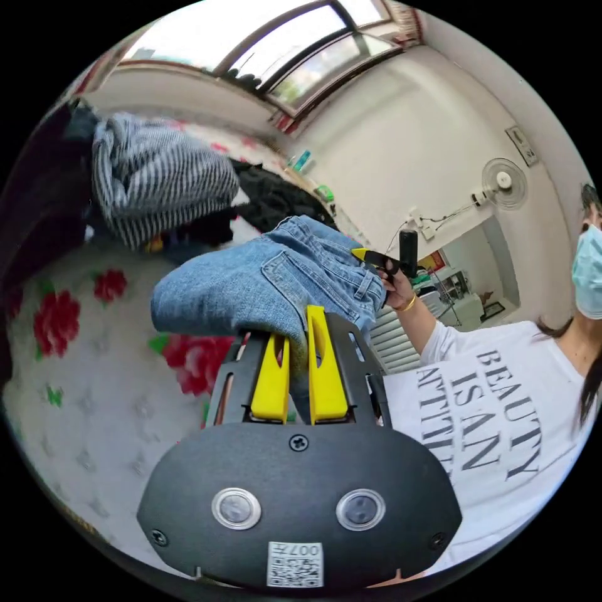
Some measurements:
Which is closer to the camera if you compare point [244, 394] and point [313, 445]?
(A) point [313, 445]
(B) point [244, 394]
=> A
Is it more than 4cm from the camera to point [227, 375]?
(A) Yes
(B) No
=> A
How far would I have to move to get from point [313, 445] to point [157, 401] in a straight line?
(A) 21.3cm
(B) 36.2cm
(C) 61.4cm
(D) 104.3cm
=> B
